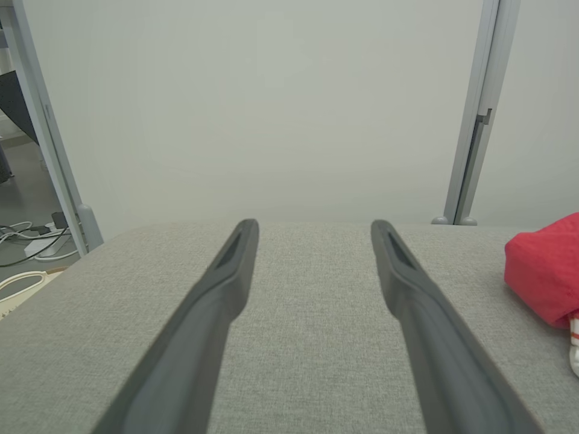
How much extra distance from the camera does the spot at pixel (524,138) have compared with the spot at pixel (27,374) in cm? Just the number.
33.1
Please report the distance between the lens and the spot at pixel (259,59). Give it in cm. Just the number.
60.9
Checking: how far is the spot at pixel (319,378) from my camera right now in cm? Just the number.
21.4
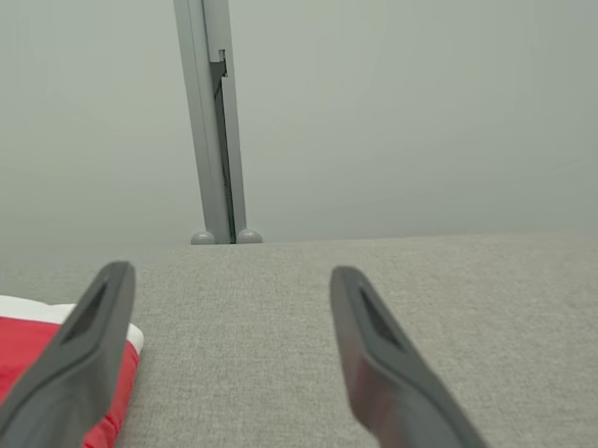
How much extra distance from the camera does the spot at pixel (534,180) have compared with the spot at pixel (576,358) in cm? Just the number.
41.3
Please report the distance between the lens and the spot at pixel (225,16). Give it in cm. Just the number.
61.6
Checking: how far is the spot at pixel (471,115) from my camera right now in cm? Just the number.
66.5
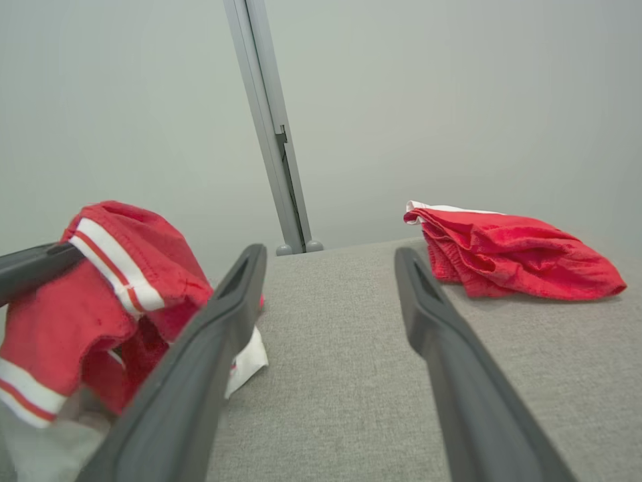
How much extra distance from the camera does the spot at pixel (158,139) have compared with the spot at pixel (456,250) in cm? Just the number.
35.8
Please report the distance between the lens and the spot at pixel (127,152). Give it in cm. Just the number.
66.6
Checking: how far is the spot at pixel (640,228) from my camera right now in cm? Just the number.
66.2
